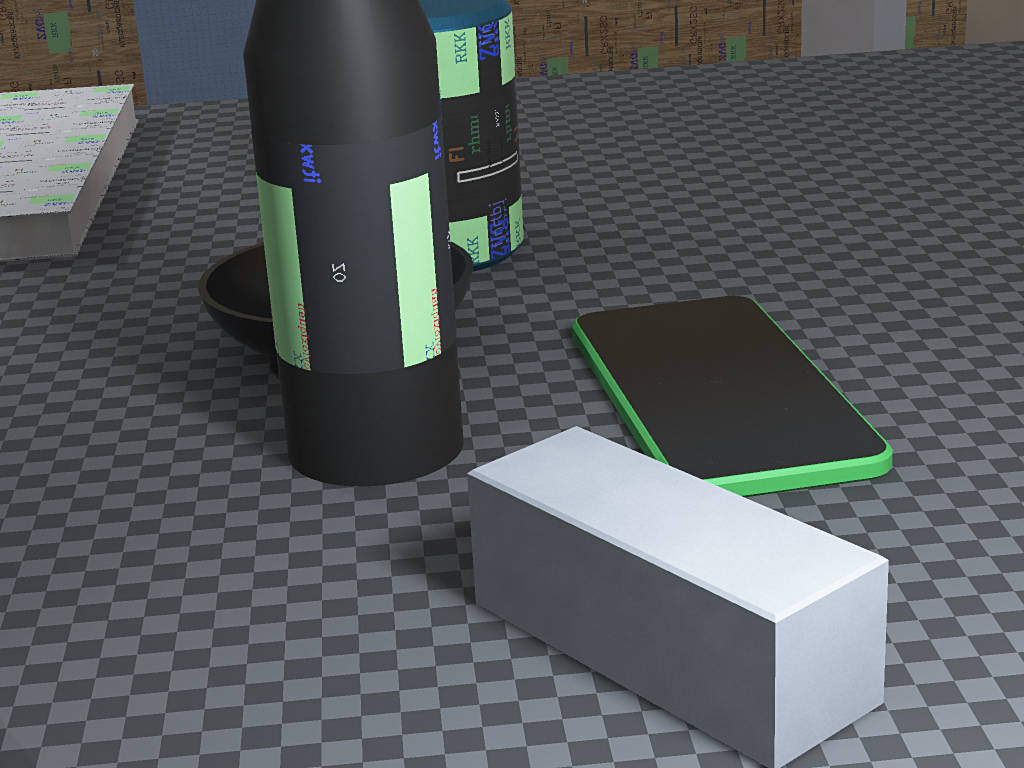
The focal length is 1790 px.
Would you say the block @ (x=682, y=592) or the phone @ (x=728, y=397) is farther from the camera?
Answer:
phone
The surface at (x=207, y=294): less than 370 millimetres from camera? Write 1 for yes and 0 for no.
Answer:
0
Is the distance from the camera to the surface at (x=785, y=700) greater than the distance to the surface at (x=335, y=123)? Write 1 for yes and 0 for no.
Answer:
0
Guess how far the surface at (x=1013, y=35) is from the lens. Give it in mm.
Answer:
4231
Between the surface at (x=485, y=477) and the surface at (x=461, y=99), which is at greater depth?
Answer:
surface at (x=461, y=99)
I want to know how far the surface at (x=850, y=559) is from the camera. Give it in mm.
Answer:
437
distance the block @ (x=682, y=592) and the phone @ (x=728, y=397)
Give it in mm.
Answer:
186
